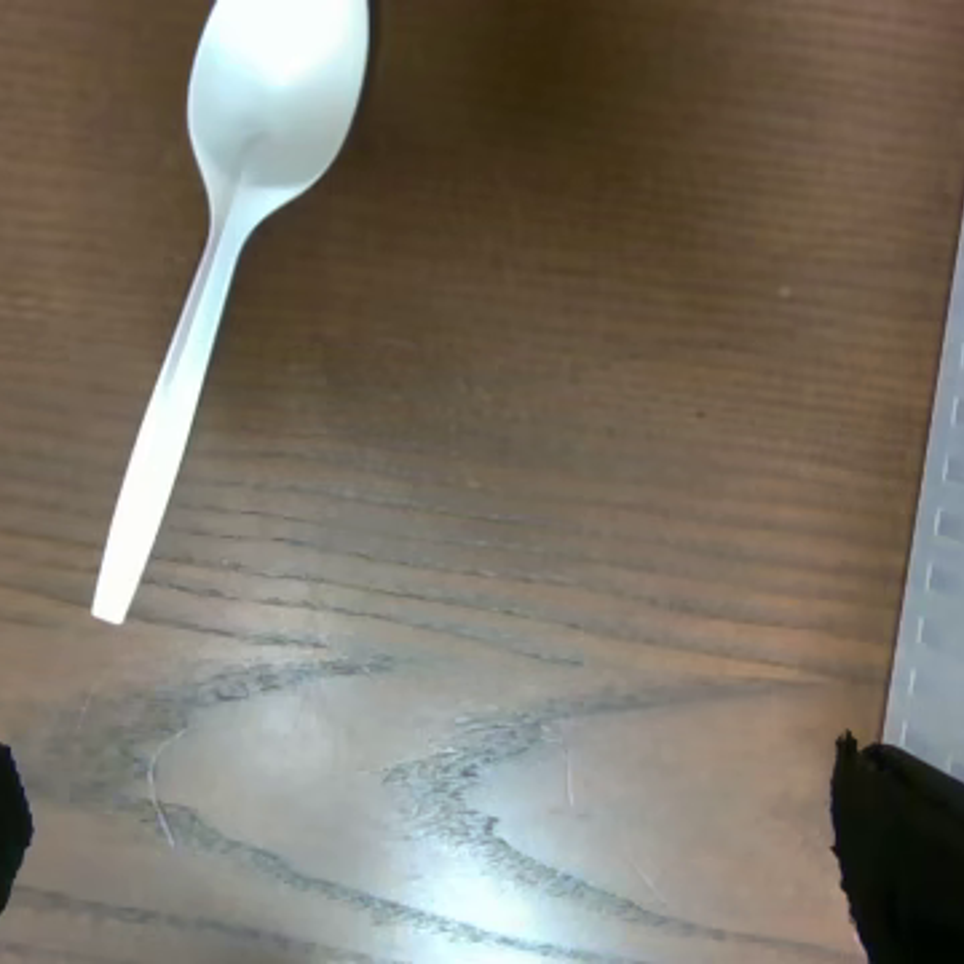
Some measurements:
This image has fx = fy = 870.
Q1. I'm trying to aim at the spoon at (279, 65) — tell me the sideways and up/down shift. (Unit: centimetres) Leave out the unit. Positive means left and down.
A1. (+3.1, -7.1)

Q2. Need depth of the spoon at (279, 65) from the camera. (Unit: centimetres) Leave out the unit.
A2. 19.8

